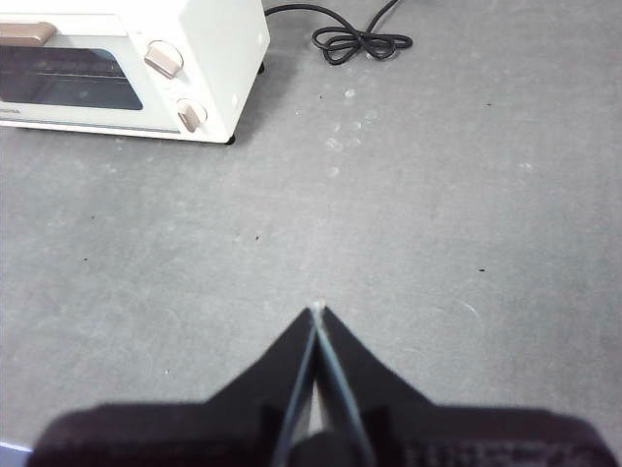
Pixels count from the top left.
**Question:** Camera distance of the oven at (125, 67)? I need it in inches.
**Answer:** 19 inches from the camera.

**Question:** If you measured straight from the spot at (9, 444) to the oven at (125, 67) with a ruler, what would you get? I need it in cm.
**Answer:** 40 centimetres or so.

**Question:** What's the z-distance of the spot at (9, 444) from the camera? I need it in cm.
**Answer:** Approximately 42 centimetres.

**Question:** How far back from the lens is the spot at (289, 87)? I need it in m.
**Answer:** That's 0.64 metres.

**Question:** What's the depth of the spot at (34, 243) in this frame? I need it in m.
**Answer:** Around 0.55 metres.

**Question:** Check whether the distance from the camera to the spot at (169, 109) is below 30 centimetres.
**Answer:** No.

